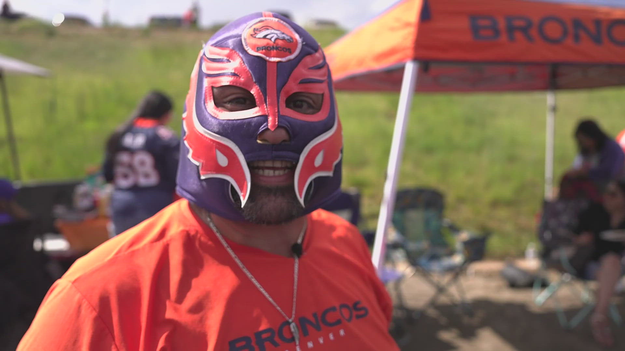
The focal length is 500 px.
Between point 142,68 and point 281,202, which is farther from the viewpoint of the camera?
point 142,68

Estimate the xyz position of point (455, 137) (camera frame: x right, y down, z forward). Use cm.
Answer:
(318, -84, 1119)

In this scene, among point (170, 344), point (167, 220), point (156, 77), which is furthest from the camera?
point (156, 77)

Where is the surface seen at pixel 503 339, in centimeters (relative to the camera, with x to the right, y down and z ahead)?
(153, 131, 401)

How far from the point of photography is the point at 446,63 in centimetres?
303

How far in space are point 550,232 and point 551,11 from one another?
2184 mm

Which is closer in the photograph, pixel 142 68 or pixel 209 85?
pixel 209 85

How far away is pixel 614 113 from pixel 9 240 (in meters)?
13.4

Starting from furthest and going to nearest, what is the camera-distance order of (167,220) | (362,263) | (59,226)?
1. (59,226)
2. (362,263)
3. (167,220)

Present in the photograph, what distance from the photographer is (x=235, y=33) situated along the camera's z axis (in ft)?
3.83

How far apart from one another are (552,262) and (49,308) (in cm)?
435

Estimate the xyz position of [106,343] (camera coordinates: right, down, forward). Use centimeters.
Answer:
(-40, 32, 97)

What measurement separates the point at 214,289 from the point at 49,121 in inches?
473

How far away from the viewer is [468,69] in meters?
4.81

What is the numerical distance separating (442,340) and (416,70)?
7.38 feet

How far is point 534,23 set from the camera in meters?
3.07

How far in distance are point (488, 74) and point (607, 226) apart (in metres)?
1.80

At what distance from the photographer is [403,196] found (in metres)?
4.93

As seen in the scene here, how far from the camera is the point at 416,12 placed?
115 inches

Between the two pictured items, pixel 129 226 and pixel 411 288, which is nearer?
pixel 129 226

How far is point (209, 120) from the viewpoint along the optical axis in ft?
3.72

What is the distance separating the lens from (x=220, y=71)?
114cm

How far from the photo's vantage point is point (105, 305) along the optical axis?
1.00 meters
